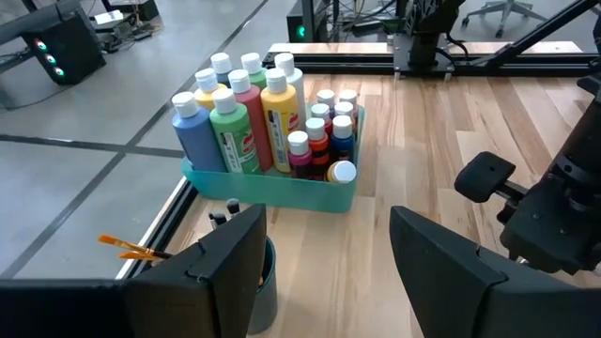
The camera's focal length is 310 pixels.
The gripper is lined up with the paintbrush near [130, 245] once it moves 15.2cm left and 8.7cm down.
Ignoring sideways offset, the paintbrush near [130, 245] is ahead of the fingertips along the gripper's pointing direction by 11.6cm.
The translucent green tray near [269, 188] is located 31.6cm from the end effector's fingertips.
